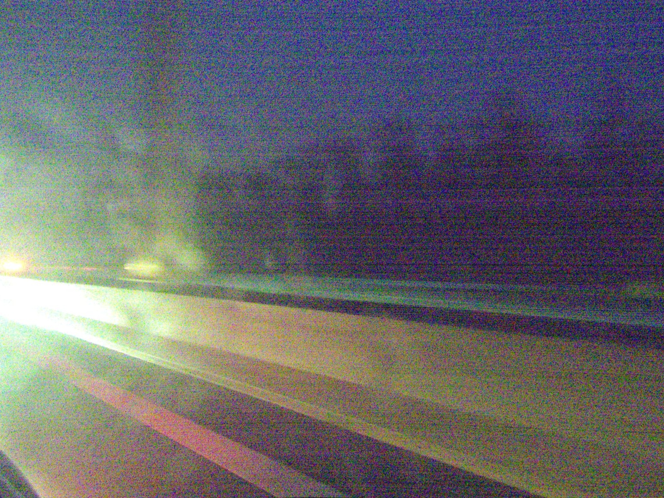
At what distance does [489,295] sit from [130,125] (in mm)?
22481

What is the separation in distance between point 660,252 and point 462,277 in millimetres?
32862

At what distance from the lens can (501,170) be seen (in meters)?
49.8

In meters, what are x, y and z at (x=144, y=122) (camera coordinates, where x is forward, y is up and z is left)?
(1.68, 0.50, 0.77)

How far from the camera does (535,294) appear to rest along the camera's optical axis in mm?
19920

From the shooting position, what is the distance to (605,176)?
4777 centimetres

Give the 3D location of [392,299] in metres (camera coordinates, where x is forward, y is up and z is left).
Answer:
(5.64, -0.67, -0.82)

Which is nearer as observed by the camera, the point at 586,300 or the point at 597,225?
the point at 586,300

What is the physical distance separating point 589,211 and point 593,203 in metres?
0.97

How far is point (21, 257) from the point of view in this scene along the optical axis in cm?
1374

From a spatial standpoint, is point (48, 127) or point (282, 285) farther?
point (282, 285)

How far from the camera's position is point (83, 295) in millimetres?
7833

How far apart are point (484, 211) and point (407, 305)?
49.5 metres

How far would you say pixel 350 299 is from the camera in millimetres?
5613

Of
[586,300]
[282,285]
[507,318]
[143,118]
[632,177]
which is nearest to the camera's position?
[143,118]

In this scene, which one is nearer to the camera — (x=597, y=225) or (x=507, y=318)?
(x=507, y=318)

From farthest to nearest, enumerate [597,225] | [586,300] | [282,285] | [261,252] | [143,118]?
[597,225] → [586,300] → [282,285] → [261,252] → [143,118]

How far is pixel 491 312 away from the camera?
15.7ft

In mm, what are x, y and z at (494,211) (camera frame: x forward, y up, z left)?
(51337, 4460, -19825)

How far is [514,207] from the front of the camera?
49654 millimetres

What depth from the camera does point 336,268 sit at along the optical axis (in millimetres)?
59715

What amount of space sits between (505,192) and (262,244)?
51.9 metres

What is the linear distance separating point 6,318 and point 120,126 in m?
11.3
